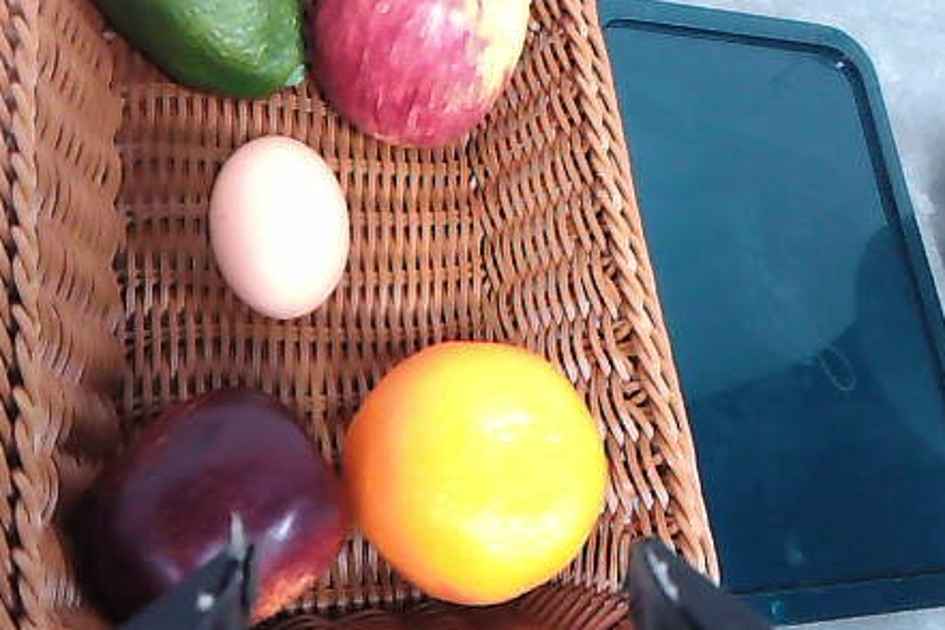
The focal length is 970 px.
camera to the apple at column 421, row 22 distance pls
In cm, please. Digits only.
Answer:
30.3
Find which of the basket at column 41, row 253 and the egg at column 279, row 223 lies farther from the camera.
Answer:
egg
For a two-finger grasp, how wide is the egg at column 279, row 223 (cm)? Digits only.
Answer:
4.3
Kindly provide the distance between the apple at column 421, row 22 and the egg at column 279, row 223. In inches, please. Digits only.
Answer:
3.0
